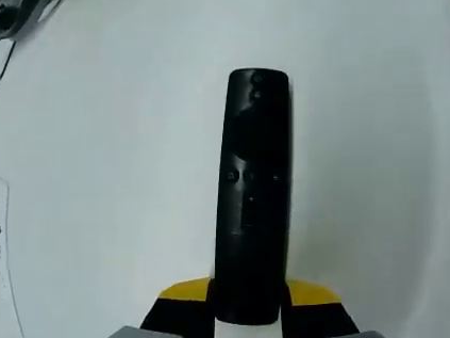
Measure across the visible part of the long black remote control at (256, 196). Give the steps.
Real span ≈ 3.8 cm
Endpoints: (218, 194), (290, 199)
Apparent span = √((290 - 218)² + (199 - 194)²) = 72 px
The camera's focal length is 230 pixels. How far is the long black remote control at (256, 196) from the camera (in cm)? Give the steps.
Depth = focal length · real span / apparent span = 230 · 3.8 / 72 = 12.1 cm
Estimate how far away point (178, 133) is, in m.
0.142
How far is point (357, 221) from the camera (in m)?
0.127
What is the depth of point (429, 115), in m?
0.136
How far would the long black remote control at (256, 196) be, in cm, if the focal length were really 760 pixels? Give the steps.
Depth = focal length · real span / apparent span = 760 · 3.8 / 72 = 40.1 cm
